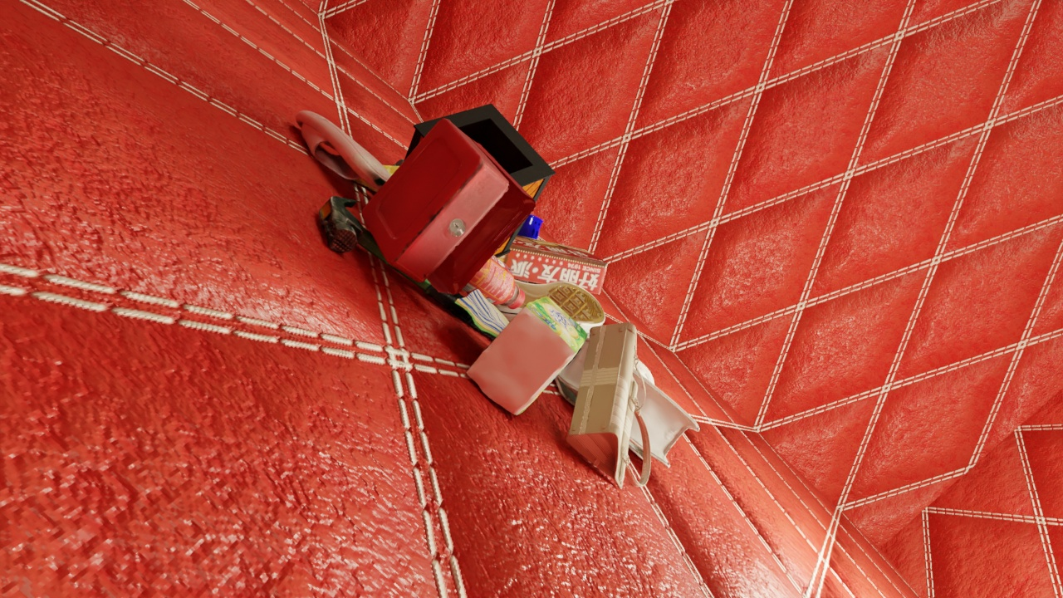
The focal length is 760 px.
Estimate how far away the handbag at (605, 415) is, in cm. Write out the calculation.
Edges: (627, 323), (604, 474)
Physical size ≈ 19.6 cm
Size in the image = √((627 - 604)² + (474 - 323)²) = 153 px
Distance from the camera = focal length × physical size / size in the image = 760 × 19.6 / 153 = 97.4 cm
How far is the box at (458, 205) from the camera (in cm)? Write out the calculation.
Edges: (491, 154), (393, 266)
Physical size ≈ 16.9 cm
Size in the image = √((491 - 393)² + (266 - 154)²) = 149 px
Distance from the camera = focal length × physical size / size in the image = 760 × 16.9 / 149 = 86.2 cm
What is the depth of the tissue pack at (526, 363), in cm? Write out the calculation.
Edges: (566, 313), (489, 398)
Physical size ≈ 13.6 cm
Size in the image = √((566 - 489)² + (398 - 313)²) = 115 px
Distance from the camera = focal length × physical size / size in the image = 760 × 13.6 / 115 = 89.9 cm
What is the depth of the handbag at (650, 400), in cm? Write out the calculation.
Edges: (574, 357), (679, 438)
Physical size ≈ 19.6 cm
Size in the image = √((679 - 574)² + (438 - 357)²) = 133 px
Distance from the camera = focal length × physical size / size in the image = 760 × 19.6 / 133 = 112.0 cm
